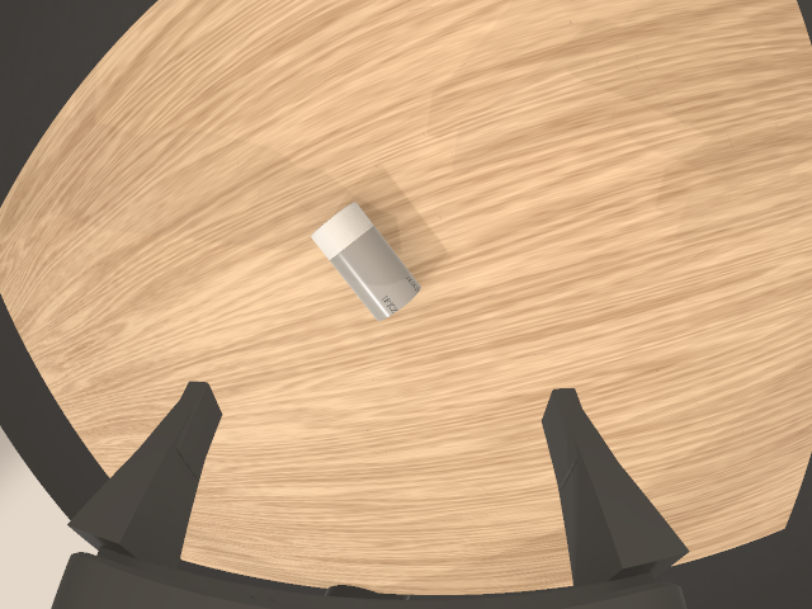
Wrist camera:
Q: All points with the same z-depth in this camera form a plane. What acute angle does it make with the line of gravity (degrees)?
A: 62
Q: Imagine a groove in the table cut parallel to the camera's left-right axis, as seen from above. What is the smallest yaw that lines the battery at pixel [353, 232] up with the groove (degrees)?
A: 52
